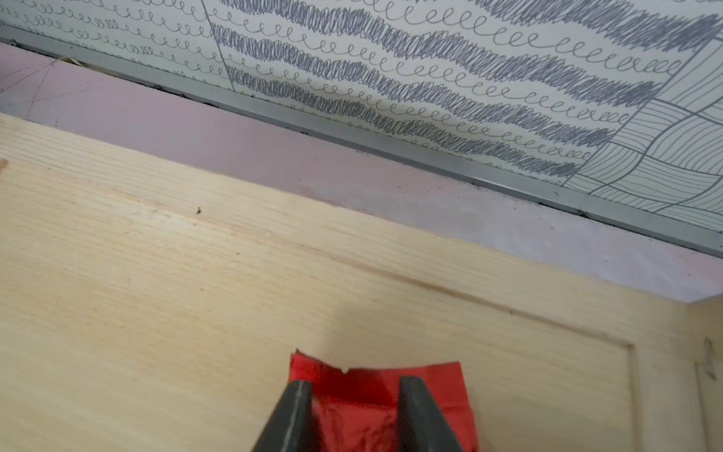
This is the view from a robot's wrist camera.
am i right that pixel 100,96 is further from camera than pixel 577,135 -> Yep.
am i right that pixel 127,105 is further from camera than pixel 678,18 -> Yep.
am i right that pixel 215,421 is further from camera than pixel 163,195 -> Nope.
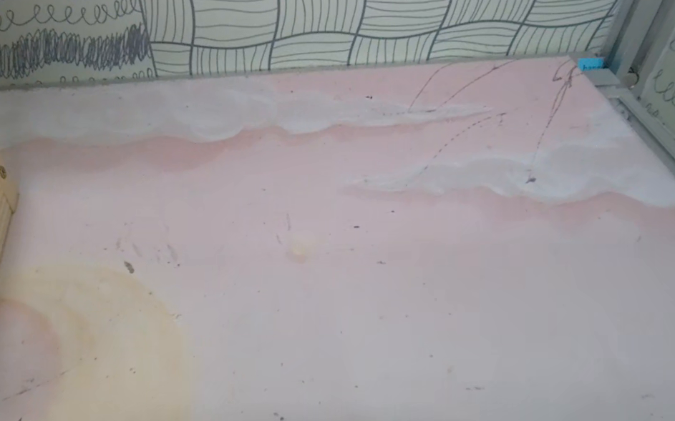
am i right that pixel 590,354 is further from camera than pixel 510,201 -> Nope.
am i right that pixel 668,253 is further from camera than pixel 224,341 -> Yep.
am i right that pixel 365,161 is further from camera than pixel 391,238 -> Yep.
